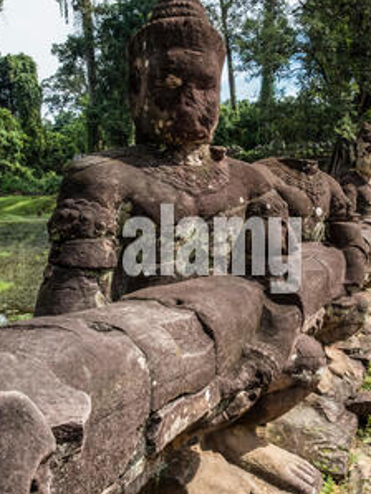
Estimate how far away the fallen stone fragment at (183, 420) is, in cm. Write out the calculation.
Edge pixels: (146, 441), (219, 385)
Actual size ~ 24.7 cm
Apparent size = sqrt((219 - 146)**2 + (441 - 385)**2) = 92 px
Focal length ~ 620 px
Distance = focal length * actual size / apparent size = 620 * 24.7 / 92 = 166.5 cm
